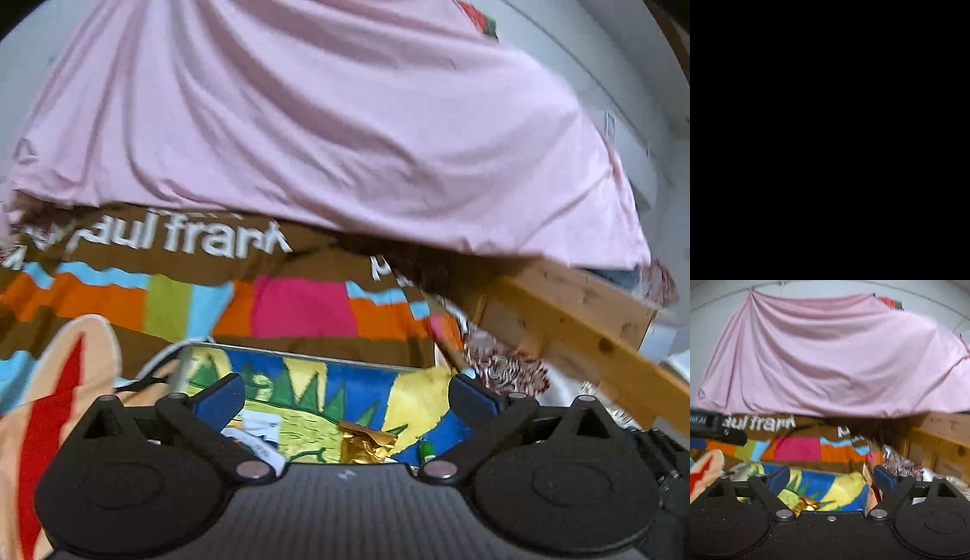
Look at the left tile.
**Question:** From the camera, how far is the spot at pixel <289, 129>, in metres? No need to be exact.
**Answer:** ~0.51 m

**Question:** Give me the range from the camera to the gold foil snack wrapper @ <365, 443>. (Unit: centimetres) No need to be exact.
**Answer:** ~32 cm

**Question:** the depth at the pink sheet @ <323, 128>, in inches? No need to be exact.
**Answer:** ~20 in

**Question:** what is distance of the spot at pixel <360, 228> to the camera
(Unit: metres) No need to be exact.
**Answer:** ~0.55 m

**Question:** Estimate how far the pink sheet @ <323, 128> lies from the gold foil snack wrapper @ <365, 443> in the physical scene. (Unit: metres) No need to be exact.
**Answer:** ~0.50 m

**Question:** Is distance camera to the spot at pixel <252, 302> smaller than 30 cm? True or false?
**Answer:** false

